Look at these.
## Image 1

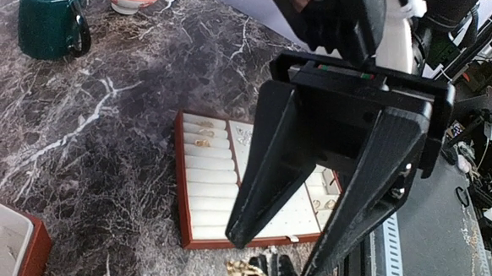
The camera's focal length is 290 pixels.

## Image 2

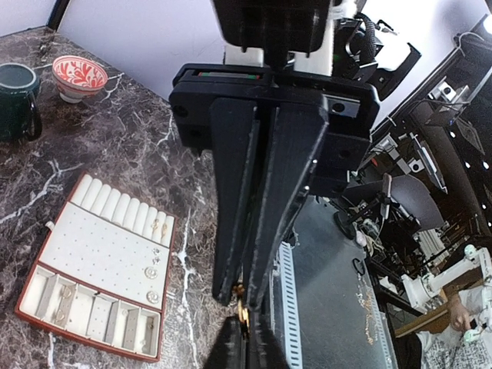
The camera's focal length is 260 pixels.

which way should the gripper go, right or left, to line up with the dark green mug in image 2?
left
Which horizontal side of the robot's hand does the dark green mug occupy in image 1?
left
